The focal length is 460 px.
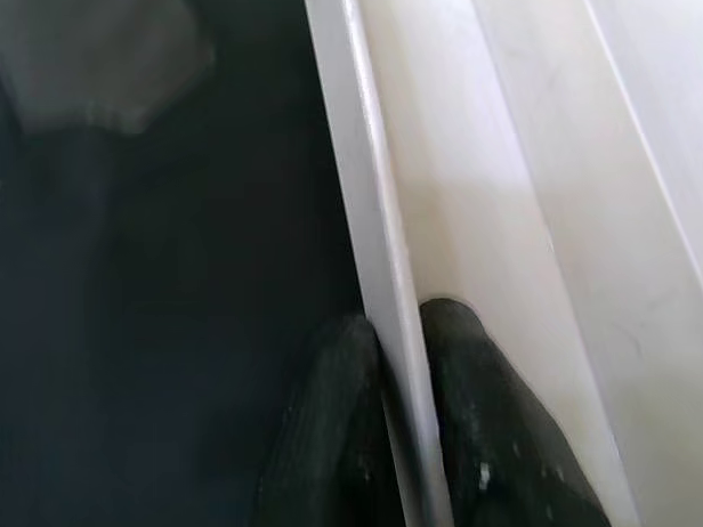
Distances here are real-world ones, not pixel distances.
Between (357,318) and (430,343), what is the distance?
0.013m

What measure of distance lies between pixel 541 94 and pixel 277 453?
0.481 feet

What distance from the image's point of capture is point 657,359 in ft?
0.404

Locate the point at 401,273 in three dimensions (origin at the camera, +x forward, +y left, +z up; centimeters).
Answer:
(7.0, -0.7, -0.2)

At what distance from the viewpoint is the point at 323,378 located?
6.8 centimetres

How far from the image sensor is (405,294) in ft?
0.231

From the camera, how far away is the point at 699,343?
0.121 metres

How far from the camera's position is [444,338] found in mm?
74

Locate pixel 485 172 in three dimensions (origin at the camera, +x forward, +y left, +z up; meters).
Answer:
(0.155, -0.045, 0.030)

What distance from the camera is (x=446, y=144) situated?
15.4 cm

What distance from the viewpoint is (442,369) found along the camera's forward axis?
0.070 metres

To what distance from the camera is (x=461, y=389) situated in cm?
6.6

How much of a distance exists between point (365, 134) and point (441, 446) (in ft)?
0.160

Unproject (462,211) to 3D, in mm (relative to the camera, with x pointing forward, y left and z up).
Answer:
(160, -39, 18)

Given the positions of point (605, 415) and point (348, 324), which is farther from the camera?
point (605, 415)

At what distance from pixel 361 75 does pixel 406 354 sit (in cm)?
5.4

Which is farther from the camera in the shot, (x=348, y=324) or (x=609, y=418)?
(x=609, y=418)

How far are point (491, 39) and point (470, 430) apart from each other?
0.149m

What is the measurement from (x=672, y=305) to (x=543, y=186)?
0.053 m

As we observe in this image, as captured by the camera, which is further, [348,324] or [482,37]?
[482,37]

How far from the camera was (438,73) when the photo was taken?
159 millimetres
